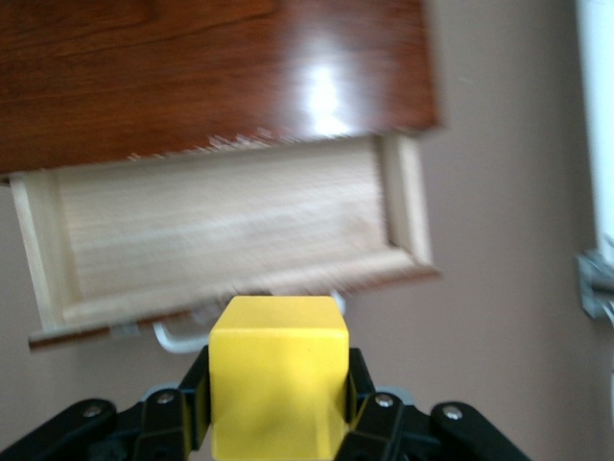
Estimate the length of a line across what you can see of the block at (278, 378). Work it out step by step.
Actual size ≈ 4.8 cm
Edge pixels: (210, 378), (345, 378)
Size in the image = 345 - 210 = 135 px
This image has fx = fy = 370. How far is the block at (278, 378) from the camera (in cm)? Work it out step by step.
Depth = focal length · actual size / size in the image = 370 · 4.8 / 135 = 13.2 cm
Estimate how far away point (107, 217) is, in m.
0.336
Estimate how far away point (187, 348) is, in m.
0.324
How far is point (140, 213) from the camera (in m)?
0.340
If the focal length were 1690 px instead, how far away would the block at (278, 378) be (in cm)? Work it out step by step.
Depth = focal length · actual size / size in the image = 1690 · 4.8 / 135 = 60.1 cm
